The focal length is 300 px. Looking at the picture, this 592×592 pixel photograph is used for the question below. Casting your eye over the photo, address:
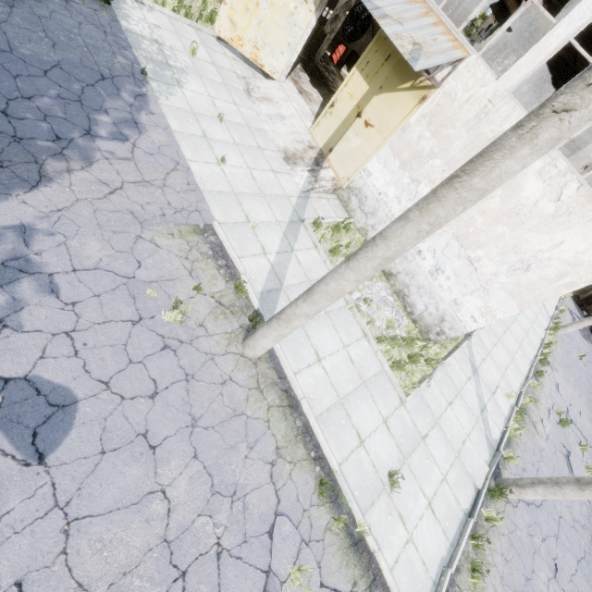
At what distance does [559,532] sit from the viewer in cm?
928

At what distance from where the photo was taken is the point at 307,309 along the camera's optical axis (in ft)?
14.8

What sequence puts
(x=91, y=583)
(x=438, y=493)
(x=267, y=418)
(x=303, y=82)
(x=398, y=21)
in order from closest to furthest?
(x=91, y=583) < (x=267, y=418) < (x=438, y=493) < (x=398, y=21) < (x=303, y=82)

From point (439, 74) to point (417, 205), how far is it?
7775 mm

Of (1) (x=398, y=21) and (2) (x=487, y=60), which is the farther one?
(2) (x=487, y=60)

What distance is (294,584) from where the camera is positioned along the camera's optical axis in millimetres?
4559

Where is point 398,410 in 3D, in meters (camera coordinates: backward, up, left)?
(-7.73, -2.98, -2.67)

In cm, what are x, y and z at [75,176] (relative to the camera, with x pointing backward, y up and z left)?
(-568, 230, 423)

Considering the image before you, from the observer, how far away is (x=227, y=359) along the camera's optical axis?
18.6 ft

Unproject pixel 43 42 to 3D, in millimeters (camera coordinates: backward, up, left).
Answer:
(-6773, 5810, 5768)

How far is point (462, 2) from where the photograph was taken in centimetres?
1723

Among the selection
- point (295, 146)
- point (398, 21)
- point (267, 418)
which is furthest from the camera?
point (295, 146)

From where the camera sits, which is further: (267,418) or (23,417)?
(267,418)

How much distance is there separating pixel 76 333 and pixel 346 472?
5504 mm

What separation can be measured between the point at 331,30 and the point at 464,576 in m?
21.3

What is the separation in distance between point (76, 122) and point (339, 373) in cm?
798

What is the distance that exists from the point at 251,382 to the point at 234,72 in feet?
38.6

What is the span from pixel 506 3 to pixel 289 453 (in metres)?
28.4

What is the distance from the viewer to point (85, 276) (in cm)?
495

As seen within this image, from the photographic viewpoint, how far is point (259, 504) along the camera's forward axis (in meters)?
4.82

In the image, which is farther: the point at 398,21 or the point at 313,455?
the point at 398,21

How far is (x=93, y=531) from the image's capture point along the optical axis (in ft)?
11.9

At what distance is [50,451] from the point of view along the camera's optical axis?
12.3ft
